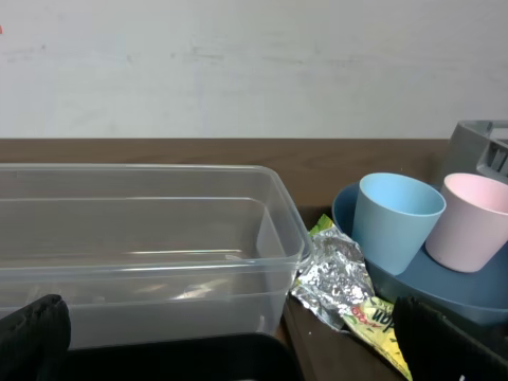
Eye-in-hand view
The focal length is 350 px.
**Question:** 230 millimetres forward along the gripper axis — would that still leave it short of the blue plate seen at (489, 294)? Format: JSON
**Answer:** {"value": false}

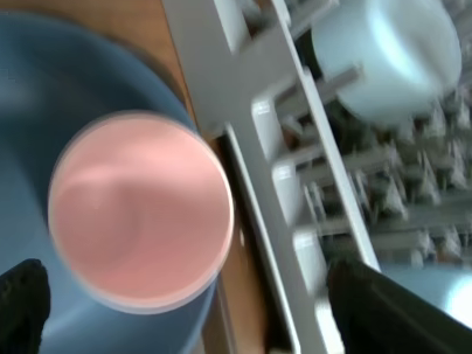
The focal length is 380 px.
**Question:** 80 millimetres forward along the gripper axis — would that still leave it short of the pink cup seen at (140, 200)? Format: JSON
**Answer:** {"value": false}

